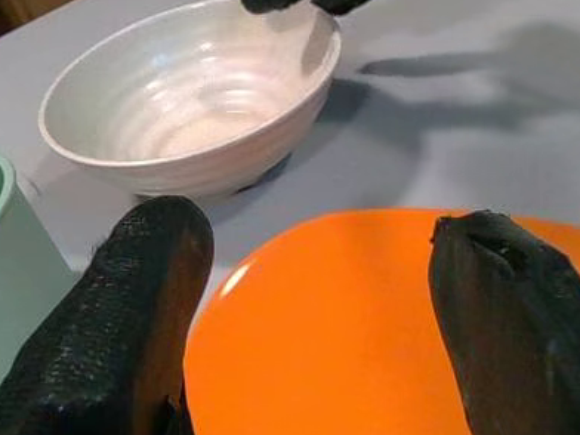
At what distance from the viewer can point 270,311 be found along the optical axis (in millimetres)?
256

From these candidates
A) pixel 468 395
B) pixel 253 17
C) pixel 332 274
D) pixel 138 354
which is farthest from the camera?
pixel 253 17

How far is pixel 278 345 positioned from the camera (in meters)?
0.24

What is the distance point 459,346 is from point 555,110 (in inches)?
11.06

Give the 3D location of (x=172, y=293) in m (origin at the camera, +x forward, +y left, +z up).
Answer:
(0.073, 0.014, -0.009)

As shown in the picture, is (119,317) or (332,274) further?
(332,274)

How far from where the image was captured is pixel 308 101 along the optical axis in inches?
11.29

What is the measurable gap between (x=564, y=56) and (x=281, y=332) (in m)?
0.25

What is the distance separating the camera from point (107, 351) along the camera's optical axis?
61mm

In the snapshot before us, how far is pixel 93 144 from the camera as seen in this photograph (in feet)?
1.12

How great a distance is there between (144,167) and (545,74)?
0.24 metres

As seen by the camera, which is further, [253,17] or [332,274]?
[253,17]

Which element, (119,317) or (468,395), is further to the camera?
(468,395)

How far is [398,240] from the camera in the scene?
27.2 centimetres

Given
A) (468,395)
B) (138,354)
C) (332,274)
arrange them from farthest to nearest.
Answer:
(332,274)
(468,395)
(138,354)

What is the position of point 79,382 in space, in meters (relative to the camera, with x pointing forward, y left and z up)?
(0.058, 0.020, -0.016)

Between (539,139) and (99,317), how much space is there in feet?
0.98

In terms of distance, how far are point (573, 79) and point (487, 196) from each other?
11.2 cm

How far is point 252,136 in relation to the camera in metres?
0.27

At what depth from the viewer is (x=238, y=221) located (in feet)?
1.02

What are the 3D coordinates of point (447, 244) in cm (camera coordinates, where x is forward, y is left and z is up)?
(9.5, -2.4, -0.4)

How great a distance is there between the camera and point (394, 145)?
1.098ft

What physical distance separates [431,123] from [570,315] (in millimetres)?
287
